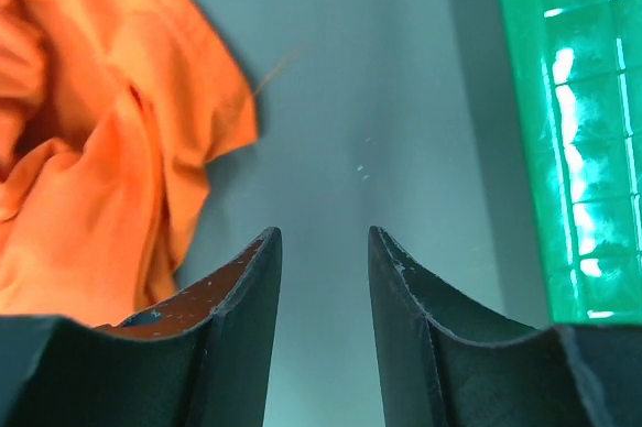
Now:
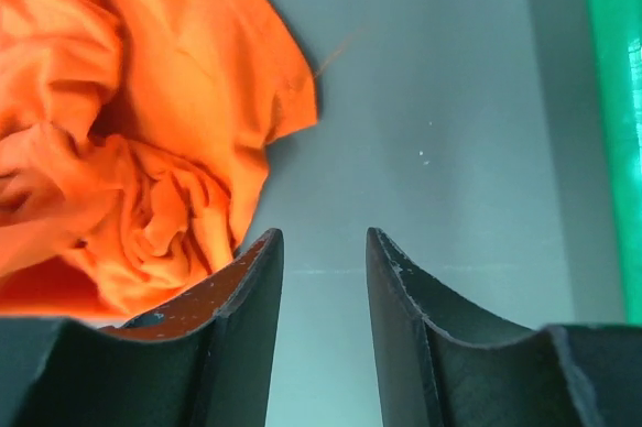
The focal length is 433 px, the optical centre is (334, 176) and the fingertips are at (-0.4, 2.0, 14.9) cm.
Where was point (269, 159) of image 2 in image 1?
[210, 177]
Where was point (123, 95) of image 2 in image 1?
[48, 110]
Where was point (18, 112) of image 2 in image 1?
out of view
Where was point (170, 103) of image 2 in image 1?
[100, 120]
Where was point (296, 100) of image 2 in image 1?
[236, 118]
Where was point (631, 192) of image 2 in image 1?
[549, 199]
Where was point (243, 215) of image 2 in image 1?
[184, 235]
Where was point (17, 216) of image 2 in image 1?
out of view
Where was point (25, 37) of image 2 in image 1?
out of view
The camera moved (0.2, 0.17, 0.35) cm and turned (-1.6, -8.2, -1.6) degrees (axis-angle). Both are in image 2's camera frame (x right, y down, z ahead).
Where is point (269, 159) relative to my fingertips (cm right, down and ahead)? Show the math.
Same point in image 1: (210, 177)
Lens distortion: small
Corrected for the turn = (210, 177) rotated by (1.6, 8.2, 1.6) degrees = (275, 163)
Disparity in x = 275 - 269 = 6 px, too small to triangulate
Depth: about 24.2 cm
Right of the camera = (x - centre x) * depth / focal length = (269 - 334) * 24.2 / 433 = -3.6 cm
Down from the camera = (y - centre y) * depth / focal length = (159 - 176) * 24.2 / 433 = -1.0 cm
From the fingertips = (right, down, depth) - fingertips = (-3.6, -1.0, 24.2) - (-0.4, 2.0, 14.9) = (-3.2, -3.0, 9.3) cm
Would closing now pinch that exact spot? no
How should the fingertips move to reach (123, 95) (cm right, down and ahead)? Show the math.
Same point in image 1: (48, 110)
Lens distortion: small
Corrected for the turn = (48, 110) rotated by (1.6, 8.2, 1.6) degrees = (131, 97)
Disparity in x = 131 - 123 = 8 px, too small to triangulate
Depth: about 26.0 cm
Right of the camera = (x - centre x) * depth / focal length = (123 - 334) * 26.0 / 433 = -12.7 cm
Down from the camera = (y - centre y) * depth / focal length = (95 - 176) * 26.0 / 433 = -4.9 cm
From the fingertips = (right, down, depth) - fingertips = (-12.7, -4.9, 26.0) - (-0.4, 2.0, 14.9) = (-12.3, -6.9, 11.1) cm
Would closing now pinch that exact spot? no
